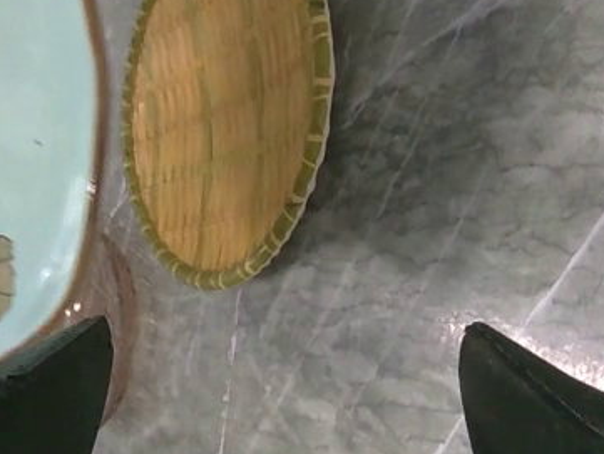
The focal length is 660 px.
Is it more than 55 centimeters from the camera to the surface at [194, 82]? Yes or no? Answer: No
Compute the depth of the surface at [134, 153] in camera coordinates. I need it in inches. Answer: It's about 14.9 inches away.
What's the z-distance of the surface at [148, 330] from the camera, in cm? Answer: It's 41.2 centimeters away.
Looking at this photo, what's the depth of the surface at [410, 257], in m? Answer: 0.246 meters or so.
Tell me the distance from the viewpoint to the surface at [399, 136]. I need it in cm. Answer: Roughly 25.1 centimeters.
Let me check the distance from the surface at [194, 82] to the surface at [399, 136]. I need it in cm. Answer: Roughly 14.1 centimeters in a straight line.
